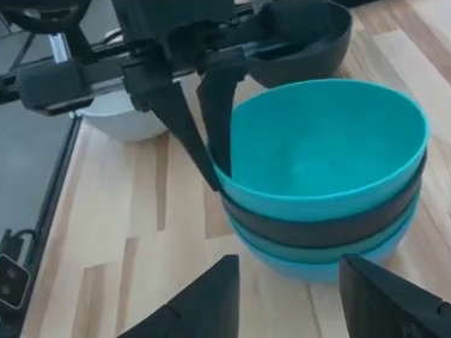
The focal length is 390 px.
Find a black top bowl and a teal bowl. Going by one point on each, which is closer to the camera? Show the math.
Black top bowl: at (314, 66), depth ≈ 44.8 cm
Teal bowl: at (329, 139), depth ≈ 33.5 cm
Comparison: 33.5 < 44.8
Answer: teal bowl
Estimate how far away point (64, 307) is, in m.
0.375
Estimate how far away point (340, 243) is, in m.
0.254
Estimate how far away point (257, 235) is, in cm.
27.3
